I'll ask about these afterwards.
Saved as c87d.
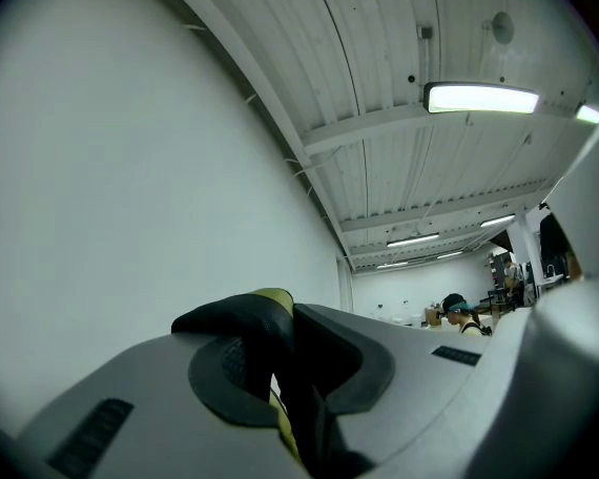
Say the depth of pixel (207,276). Looks like 0.49 metres.
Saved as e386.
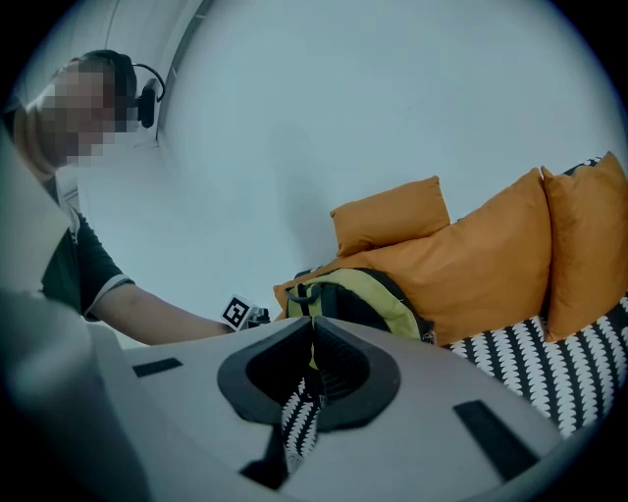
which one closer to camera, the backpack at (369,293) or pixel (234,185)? The backpack at (369,293) is closest.
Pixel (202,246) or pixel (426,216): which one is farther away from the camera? pixel (202,246)
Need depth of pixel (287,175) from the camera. Its depth is about 0.61 metres.
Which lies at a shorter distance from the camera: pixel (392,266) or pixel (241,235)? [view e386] Pixel (392,266) is closer.
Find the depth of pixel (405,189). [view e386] Approximately 0.38 metres.
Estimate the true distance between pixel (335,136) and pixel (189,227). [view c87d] Just about 1.39 metres.
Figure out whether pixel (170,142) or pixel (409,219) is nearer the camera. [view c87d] Pretty sure it's pixel (170,142).
